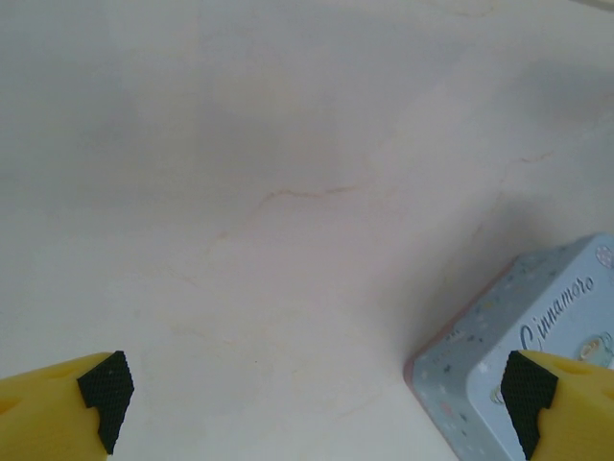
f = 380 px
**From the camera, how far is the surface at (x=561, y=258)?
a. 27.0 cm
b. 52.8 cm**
a

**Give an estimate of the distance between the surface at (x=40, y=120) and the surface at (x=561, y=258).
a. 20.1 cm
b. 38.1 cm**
b

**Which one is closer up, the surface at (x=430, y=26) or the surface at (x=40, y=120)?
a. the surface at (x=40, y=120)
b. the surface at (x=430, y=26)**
a

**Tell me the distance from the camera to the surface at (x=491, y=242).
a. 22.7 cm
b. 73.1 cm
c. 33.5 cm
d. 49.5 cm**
c

